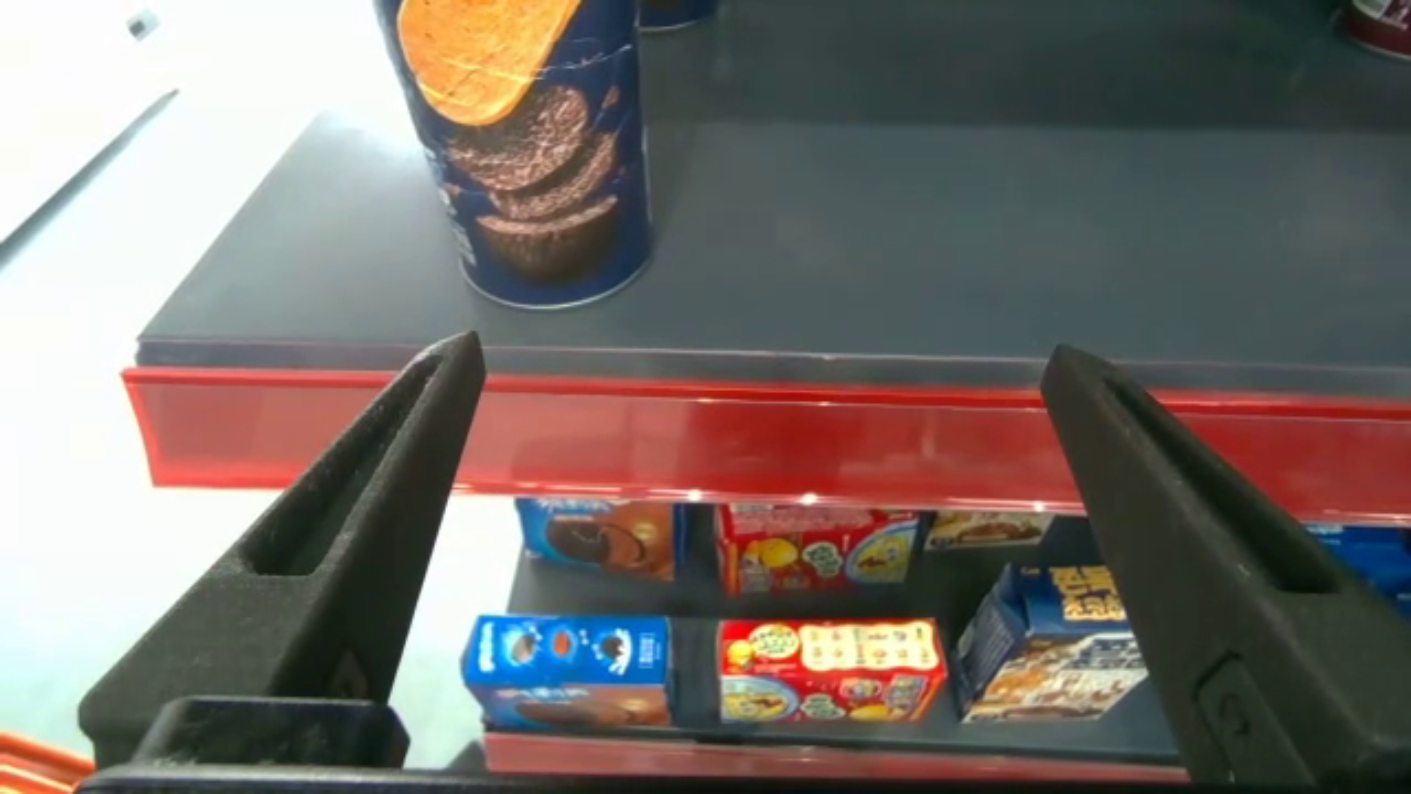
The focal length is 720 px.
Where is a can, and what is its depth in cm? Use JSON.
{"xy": [516, 69], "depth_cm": 17.7}
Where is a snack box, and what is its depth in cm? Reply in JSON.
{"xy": [810, 671], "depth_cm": 46.4}
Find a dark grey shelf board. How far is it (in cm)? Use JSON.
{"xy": [977, 179], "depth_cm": 27.2}
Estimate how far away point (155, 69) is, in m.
2.329
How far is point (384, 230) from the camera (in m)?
0.261
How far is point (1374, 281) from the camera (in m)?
0.231
